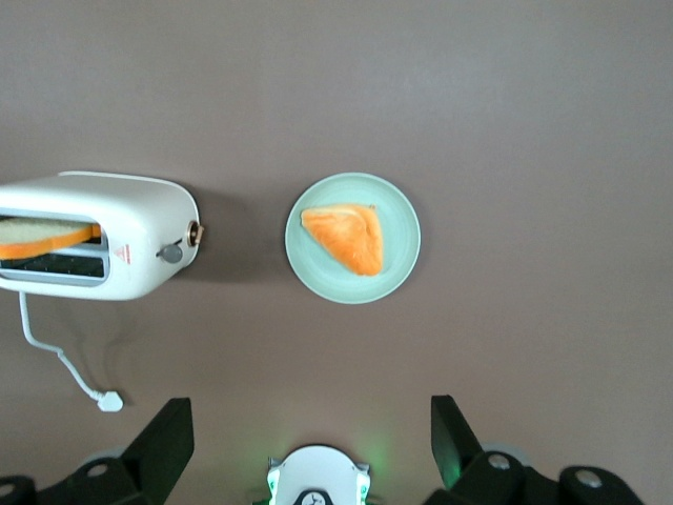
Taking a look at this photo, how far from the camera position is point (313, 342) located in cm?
67.8

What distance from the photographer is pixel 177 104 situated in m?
0.574

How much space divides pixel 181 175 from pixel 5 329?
0.424m

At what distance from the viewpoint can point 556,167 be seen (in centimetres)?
58.6

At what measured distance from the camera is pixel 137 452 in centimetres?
10.5

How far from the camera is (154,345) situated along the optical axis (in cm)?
68.7

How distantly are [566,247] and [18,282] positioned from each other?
2.456 ft

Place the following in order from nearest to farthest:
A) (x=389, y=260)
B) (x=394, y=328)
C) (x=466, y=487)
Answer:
(x=466, y=487) < (x=389, y=260) < (x=394, y=328)

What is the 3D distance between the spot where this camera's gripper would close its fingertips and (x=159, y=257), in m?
0.396

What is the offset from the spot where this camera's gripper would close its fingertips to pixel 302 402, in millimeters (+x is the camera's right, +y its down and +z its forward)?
(-58, 209, 558)

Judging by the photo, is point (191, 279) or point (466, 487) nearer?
point (466, 487)

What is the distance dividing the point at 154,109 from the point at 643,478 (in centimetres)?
104.6

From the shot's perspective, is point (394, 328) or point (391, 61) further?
point (394, 328)

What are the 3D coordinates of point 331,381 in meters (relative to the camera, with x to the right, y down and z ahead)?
(-0.016, 0.221, 0.699)

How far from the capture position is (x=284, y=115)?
0.574m

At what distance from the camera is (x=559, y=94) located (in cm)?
55.7

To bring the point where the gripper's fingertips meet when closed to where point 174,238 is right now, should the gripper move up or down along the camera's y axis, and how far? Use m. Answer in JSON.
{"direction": "up", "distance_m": 0.073}

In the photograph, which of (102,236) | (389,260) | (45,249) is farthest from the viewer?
(389,260)

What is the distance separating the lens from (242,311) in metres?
0.665

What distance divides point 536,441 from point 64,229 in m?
0.807

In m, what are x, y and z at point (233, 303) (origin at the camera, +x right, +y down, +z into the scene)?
(-0.174, 0.082, 0.661)

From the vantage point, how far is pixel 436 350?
67.7 cm

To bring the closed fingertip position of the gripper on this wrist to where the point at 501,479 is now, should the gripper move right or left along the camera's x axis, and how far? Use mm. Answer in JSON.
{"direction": "right", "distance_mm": 45}

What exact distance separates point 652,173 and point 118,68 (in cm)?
77.9

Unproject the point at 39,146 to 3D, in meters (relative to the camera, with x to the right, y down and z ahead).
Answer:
(-0.447, -0.159, 0.595)

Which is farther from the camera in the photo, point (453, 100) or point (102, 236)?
point (453, 100)

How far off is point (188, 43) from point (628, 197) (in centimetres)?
66.8
